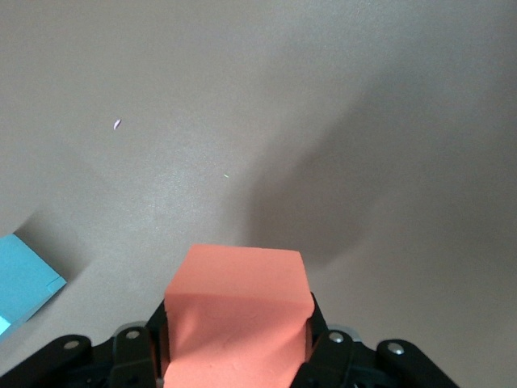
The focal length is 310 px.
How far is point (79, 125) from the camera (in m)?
0.237
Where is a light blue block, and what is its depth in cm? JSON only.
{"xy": [29, 282], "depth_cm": 23.5}
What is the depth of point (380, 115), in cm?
23.3
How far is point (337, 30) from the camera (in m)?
0.221
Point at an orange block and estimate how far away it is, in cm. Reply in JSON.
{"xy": [239, 305], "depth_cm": 12.1}
